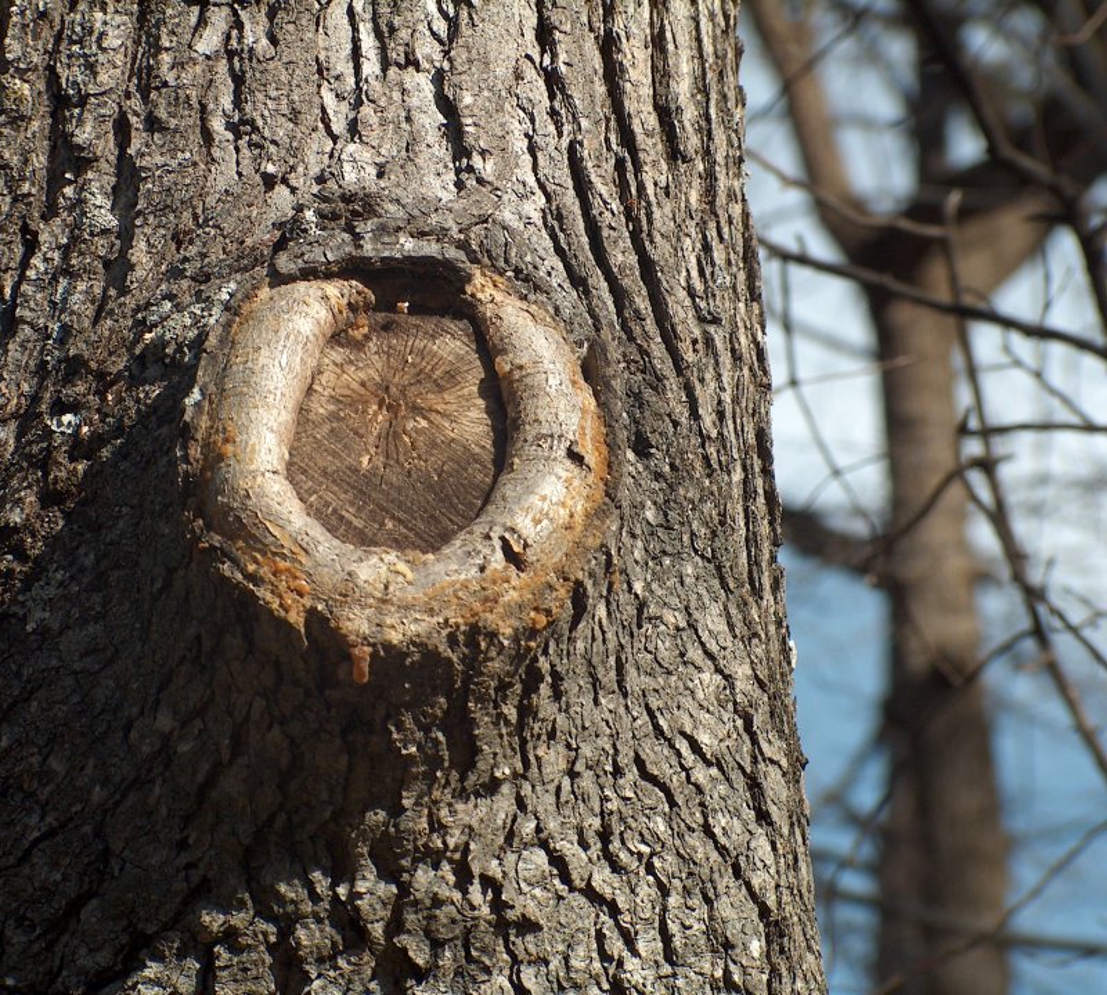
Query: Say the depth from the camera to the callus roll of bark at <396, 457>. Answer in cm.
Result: It's 68.2 cm away.
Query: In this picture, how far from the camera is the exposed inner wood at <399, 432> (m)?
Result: Roughly 0.688 m from the viewpoint.
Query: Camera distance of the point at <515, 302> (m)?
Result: Close to 0.699 m.
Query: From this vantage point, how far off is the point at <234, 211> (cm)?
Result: Approximately 71.8 cm.
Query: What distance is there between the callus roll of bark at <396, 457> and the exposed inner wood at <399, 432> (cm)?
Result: About 1.2 cm.
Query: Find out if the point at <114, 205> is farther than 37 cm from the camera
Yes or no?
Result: Yes.
